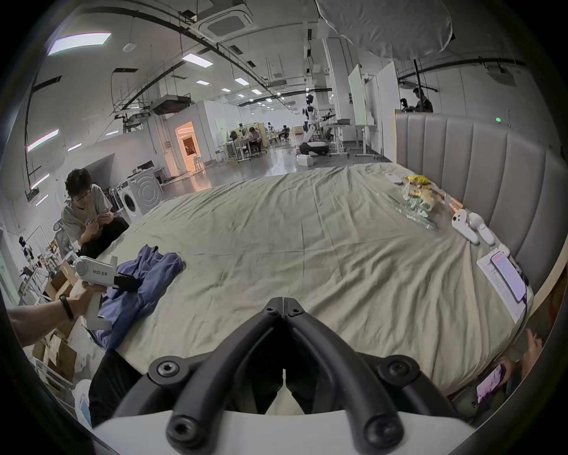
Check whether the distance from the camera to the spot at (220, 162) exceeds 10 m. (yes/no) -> No.
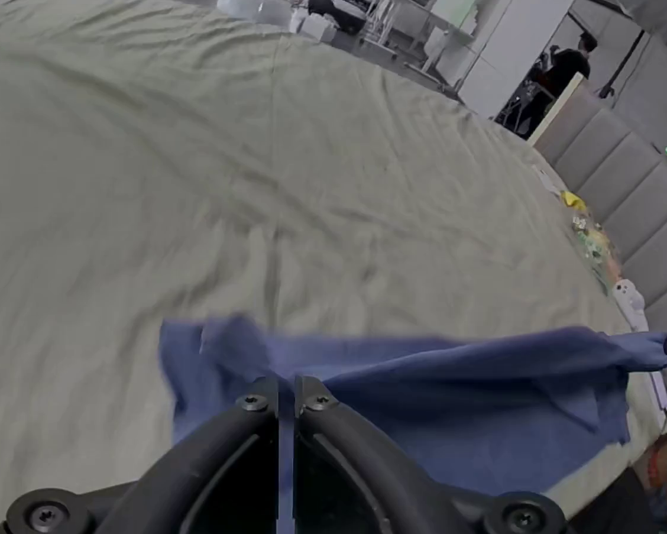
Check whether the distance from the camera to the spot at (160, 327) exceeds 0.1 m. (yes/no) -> Yes.
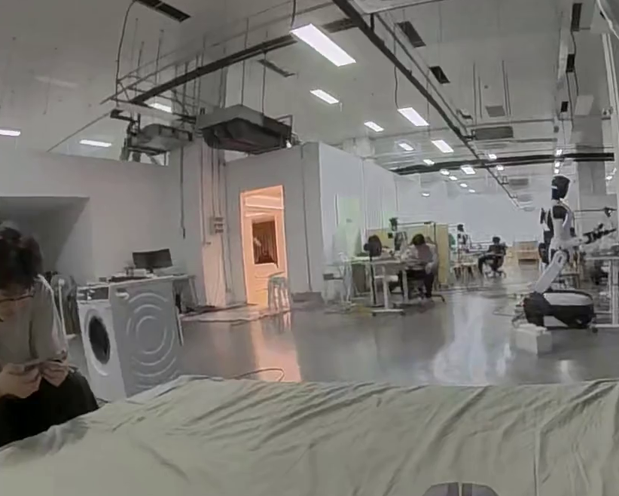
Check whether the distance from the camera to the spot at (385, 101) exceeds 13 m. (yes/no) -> No.
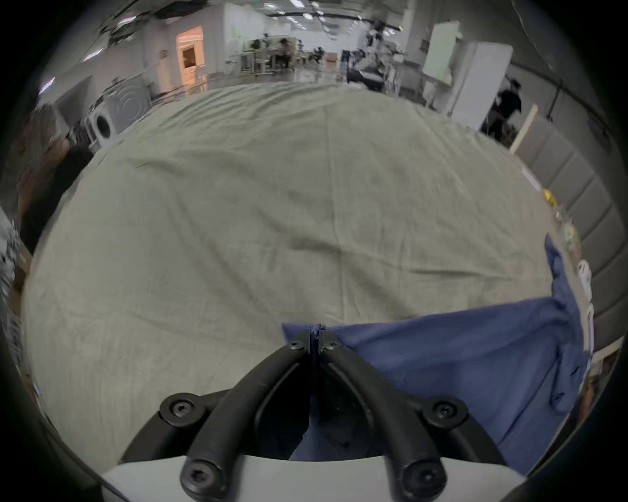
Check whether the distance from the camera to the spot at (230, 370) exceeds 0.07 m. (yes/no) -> Yes.
